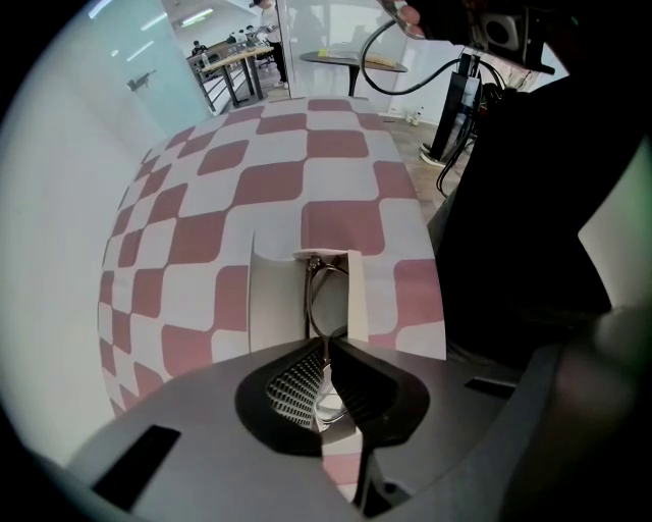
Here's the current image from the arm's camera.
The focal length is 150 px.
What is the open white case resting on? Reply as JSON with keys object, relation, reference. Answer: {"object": "open white case", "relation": "on", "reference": "red-and-white checked cloth"}
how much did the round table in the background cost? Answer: Can't tell from the photo.
Which is at a greater distance from the camera, pixel <390, 277> or the red-and-white checked cloth at pixel <256, 183>? Answer: red-and-white checked cloth at pixel <256, 183>
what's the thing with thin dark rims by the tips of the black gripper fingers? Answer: It's a pair of glasses.
